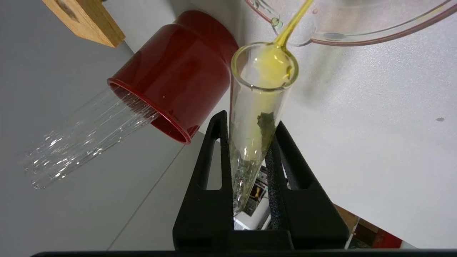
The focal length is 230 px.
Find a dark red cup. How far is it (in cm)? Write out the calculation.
Pixel: (175, 73)
Edges: (148, 39), (217, 102)
Span in the image = √((217 − 148)² + (102 − 39)²) = 93 px
Actual span ≈ 7.3 cm
Distance from the camera = focal length × actual span ÷ span in the image = 230 × 7.3 ÷ 93 = 18.1 cm
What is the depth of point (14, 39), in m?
0.254
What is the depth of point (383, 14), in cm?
11.4
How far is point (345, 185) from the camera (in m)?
0.314
